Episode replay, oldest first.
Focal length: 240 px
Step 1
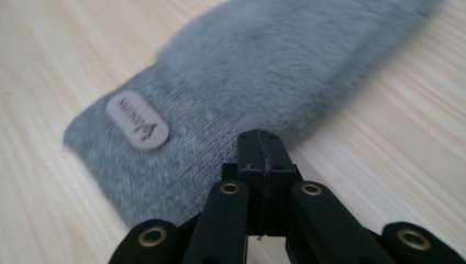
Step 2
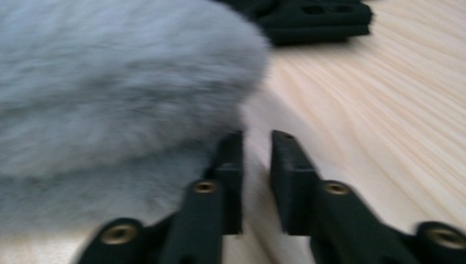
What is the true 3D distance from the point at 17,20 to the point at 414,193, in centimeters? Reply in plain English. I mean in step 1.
~28.8 centimetres
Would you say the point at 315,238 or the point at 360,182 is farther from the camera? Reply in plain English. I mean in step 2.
Farther: the point at 360,182
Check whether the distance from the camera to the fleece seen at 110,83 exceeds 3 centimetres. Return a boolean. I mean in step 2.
True
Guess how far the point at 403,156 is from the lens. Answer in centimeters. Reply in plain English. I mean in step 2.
It's roughly 12.4 centimetres from the lens.
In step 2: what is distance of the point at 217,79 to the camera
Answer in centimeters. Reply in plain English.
It's 7.3 centimetres away.
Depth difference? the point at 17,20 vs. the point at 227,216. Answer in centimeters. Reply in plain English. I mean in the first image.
Around 11.9 centimetres, I think.
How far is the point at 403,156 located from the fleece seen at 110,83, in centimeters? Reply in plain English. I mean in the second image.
Straight line: 13.9 centimetres.
